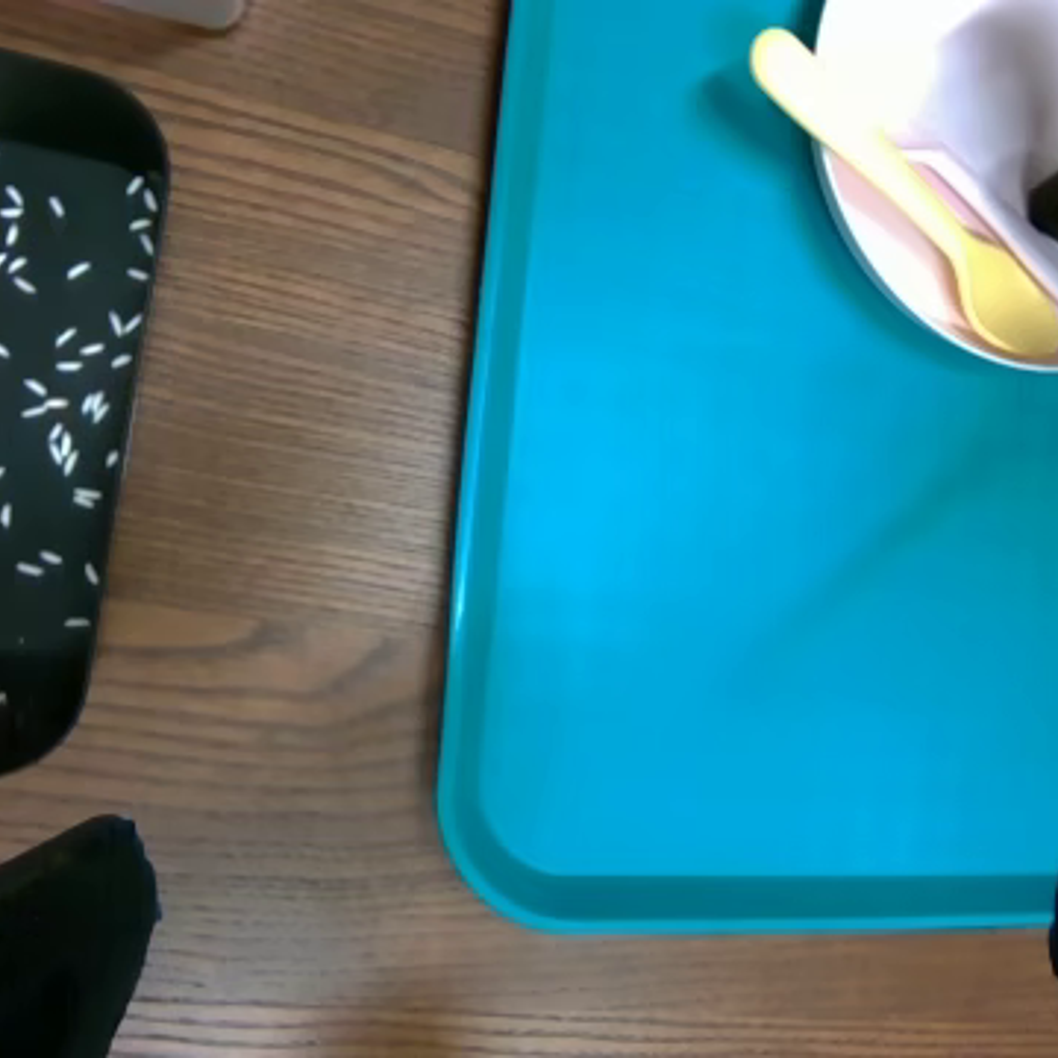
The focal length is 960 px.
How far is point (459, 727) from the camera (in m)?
0.307
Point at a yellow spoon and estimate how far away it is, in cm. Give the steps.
Position in the image: (1009, 312)
Edges: (753, 50), (1050, 352)
Size in pixels = sqrt((1050 - 753)^2 + (352 - 50)^2) = 424 px
Real size ≈ 15.6 cm
Depth = focal length * real size / size in pixels = 960 * 15.6 / 424 = 35.3 cm
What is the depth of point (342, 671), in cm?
30.4
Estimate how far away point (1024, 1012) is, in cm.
37.7
